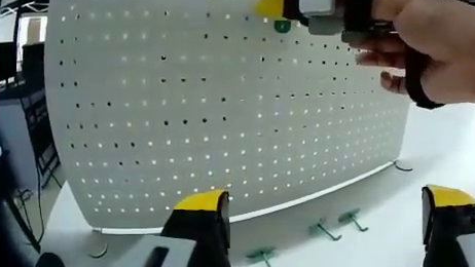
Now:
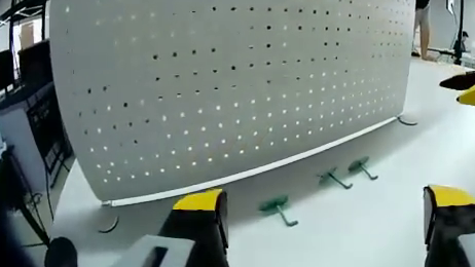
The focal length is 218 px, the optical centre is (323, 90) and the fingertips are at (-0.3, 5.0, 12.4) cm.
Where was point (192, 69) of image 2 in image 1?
[183, 97]
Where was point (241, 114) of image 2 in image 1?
[230, 147]
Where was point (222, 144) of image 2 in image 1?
[209, 175]
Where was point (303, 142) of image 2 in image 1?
[294, 179]
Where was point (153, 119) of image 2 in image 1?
[142, 143]
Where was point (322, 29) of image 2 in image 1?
[319, 63]
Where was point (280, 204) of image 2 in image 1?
[266, 253]
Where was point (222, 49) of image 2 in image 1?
[215, 79]
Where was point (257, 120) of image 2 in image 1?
[246, 154]
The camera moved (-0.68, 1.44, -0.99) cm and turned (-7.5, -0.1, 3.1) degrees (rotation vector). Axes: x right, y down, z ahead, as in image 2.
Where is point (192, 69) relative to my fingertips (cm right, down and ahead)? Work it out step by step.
Same point in image 1: (183, 97)
Lens distortion: too large to triangulate
Depth by eye ≈ 23.3 cm
Right of the camera ≈ -16.1 cm
Down from the camera ≈ -2.6 cm
From the fingertips = (right, down, depth) − fingertips = (-16.1, -2.6, 23.3) − (-0.3, 5.0, 12.4) = (-15.8, -7.6, 10.9) cm
Would closing now pinch that exact spot? no
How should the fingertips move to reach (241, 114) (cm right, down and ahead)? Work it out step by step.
Same point in image 1: (230, 147)
Lens distortion: too large to triangulate
Depth by eye ≈ 29.3 cm
Right of the camera ≈ -11.7 cm
Down from the camera ≈ 3.4 cm
From the fingertips = (right, down, depth) − fingertips = (-11.7, 3.4, 29.3) − (-0.3, 5.0, 12.4) = (-11.4, -1.6, 16.9) cm
Would closing now pinch that exact spot? no
